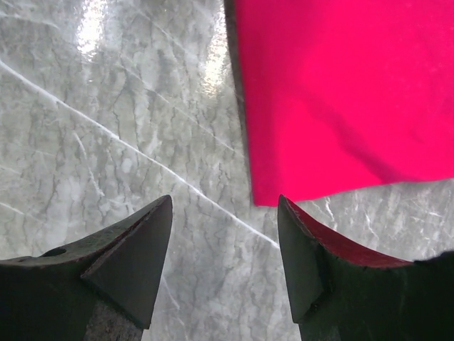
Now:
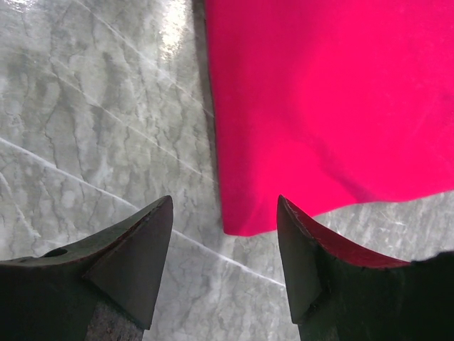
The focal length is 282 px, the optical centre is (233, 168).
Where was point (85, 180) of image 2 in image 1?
[140, 150]
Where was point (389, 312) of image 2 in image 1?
on the gripper
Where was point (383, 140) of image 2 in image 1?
[402, 121]
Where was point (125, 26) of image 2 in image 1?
[174, 29]
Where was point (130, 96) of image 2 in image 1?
[176, 83]
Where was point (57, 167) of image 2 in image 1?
[120, 138]
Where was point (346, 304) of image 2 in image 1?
on the gripper
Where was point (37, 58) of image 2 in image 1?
[111, 54]
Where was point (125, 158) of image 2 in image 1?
[171, 133]
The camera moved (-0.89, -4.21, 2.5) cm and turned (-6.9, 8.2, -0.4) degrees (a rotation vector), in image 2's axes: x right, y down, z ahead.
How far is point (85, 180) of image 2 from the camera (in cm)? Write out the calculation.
Same point in image 1: (140, 150)
Lens distortion: small
Corrected for the turn = (140, 150) rotated by (6.9, -8.2, 0.4) degrees = (91, 112)
Parallax in y = 112 - 180 = -68 px
Pixels from centre = 112 - 168 = -56 px
Depth = (focal length * move down - pixels from centre * move ahead) / parallax = (282 * (-4.21) - (-56) * 2.5) / (-68) = (-1187.22 - (-140)) / (-68) = -1047.22 / (-68) = 15.4 cm
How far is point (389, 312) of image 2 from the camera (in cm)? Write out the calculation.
Same point in image 1: it moves with the camera, so can't triangulate
Estimated depth: about 4.7 cm
